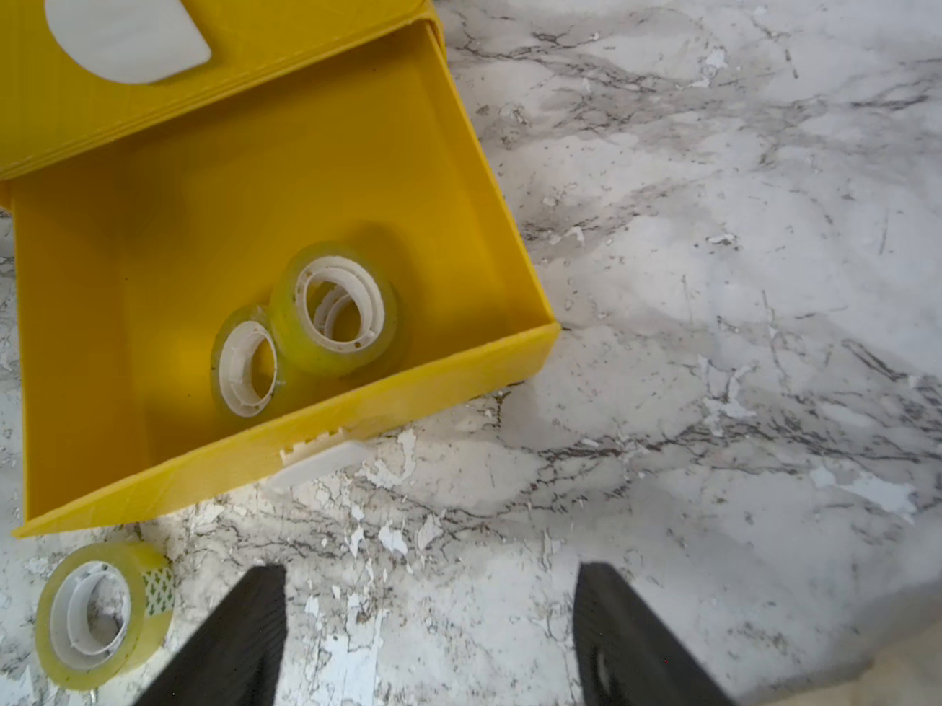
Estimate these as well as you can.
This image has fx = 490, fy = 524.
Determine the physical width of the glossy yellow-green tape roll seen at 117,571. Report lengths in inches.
approx. 2.0 inches
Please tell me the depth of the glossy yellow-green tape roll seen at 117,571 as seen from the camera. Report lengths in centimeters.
approx. 19.3 centimeters
